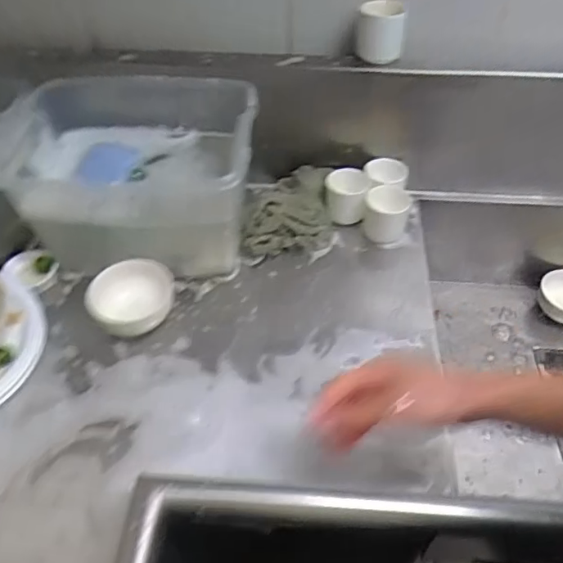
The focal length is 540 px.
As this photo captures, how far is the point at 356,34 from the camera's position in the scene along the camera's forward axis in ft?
2.572

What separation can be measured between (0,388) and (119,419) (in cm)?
15.8

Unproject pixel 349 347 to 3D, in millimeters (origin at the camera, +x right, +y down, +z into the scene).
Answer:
(89, 87, 713)

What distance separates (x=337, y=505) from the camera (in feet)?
1.709

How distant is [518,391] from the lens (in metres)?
0.462

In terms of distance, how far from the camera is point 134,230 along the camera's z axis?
71.2 centimetres

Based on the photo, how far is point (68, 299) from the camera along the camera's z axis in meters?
0.777

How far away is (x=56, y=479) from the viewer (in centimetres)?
60.2

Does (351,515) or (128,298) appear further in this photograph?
(128,298)

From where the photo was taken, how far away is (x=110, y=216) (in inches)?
27.24

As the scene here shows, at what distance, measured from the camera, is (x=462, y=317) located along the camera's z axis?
1.004 metres

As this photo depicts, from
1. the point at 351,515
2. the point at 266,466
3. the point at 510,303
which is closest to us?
the point at 351,515

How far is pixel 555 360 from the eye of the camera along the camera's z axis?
0.963 metres

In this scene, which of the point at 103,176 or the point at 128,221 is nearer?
the point at 128,221

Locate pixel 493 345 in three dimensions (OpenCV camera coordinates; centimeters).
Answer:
(38.0, 11.5, 96.8)

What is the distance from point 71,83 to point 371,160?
1.618 feet

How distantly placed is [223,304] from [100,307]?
17.0cm

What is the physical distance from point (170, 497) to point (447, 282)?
2.356 feet

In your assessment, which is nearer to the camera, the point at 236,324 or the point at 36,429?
the point at 36,429

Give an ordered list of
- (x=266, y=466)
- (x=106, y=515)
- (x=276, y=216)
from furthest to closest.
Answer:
(x=276, y=216), (x=266, y=466), (x=106, y=515)

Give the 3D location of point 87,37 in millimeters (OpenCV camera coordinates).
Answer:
(-301, -380, 838)

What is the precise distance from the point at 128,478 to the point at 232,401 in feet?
0.480

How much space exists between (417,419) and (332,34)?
0.597 m
